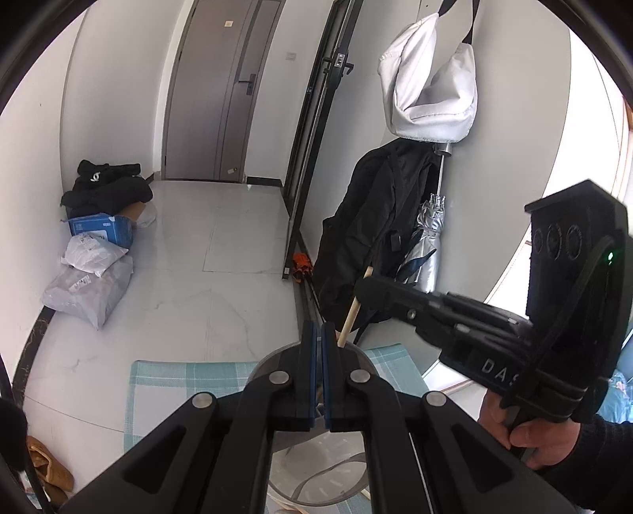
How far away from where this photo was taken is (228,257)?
119.9cm

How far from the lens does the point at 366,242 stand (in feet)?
1.445

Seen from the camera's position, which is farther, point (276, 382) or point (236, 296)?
point (236, 296)

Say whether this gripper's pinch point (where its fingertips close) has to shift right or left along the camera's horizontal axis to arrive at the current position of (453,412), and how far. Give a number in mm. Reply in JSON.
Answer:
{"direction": "right", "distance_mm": 43}

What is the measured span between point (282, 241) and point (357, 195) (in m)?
0.971

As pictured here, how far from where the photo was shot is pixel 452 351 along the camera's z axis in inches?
3.56

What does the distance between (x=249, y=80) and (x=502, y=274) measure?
227.2cm

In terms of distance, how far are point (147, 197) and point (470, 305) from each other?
143.8 centimetres

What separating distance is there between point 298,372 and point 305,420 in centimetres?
2.1

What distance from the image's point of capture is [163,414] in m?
0.214

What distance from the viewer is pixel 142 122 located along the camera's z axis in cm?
127.2

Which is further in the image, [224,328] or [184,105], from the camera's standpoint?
[184,105]

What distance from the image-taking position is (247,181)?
219.1 cm

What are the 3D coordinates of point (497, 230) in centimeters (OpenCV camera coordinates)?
(29.7, -6.4, 31.6)

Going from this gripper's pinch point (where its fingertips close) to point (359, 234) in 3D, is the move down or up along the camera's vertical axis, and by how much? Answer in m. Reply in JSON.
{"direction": "up", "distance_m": 0.099}

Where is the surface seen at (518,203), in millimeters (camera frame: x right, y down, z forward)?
(313, -102, 271)

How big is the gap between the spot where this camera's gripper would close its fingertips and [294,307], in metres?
0.910

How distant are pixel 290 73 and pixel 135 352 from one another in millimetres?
2275

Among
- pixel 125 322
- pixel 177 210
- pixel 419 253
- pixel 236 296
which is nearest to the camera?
pixel 419 253

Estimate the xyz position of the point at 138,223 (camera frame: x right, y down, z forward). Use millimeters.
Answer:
(-1067, -276, 1165)

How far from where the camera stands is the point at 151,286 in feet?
2.915

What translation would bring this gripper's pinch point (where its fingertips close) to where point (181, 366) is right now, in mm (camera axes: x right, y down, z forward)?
(-182, 97, 146)

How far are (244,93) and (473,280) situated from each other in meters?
2.222

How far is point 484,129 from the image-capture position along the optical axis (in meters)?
0.308

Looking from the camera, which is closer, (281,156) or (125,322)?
(125,322)

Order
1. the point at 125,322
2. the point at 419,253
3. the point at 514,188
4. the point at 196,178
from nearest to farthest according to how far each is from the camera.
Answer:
the point at 514,188 < the point at 419,253 < the point at 125,322 < the point at 196,178

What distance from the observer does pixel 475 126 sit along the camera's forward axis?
32.4cm
